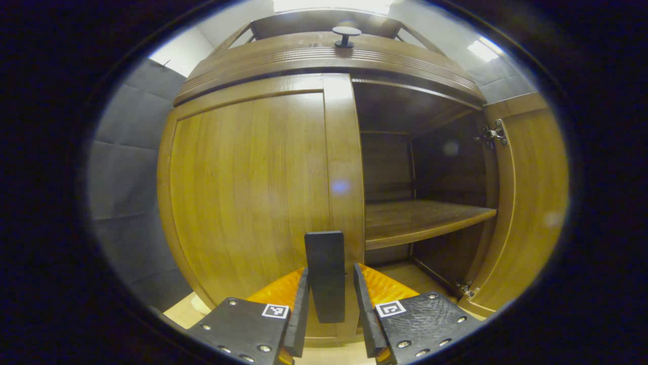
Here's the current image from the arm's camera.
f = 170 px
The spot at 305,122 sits 6.7 inches from the camera.
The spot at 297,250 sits 6.7 inches from the camera.
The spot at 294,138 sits 6.7 inches from the camera.
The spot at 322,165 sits 6.7 inches from the camera.
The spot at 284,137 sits 6.7 inches from the camera.
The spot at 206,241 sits 6.5 inches from the camera.
